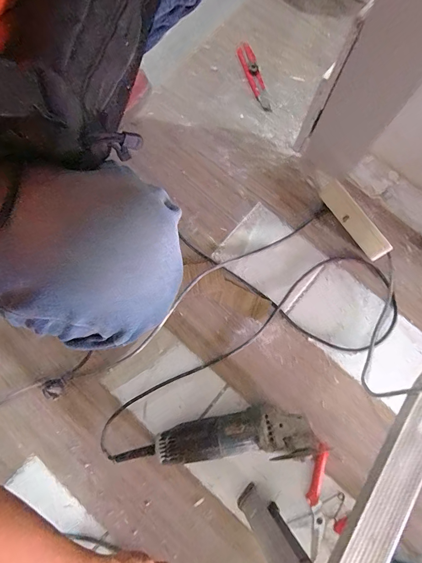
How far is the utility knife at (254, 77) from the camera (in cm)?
70.5
